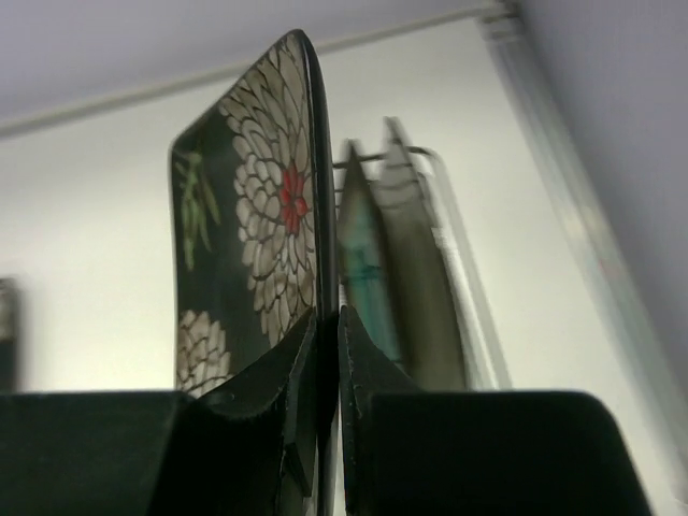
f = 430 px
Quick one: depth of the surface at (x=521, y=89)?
55.4 centimeters
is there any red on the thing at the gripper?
Yes, a small red patch.
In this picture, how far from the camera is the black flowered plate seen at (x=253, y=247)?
20.3 centimeters
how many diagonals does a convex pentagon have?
A convex pentagon has five diagonals.
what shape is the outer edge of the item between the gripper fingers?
Its outer edge is curved, like a round plate seen at an angle.
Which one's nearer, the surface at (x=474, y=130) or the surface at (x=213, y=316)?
The surface at (x=213, y=316)
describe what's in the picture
A black gripper is around a dark plate with pale flowers, with a rack and other plates blurred behind it on a white surface.
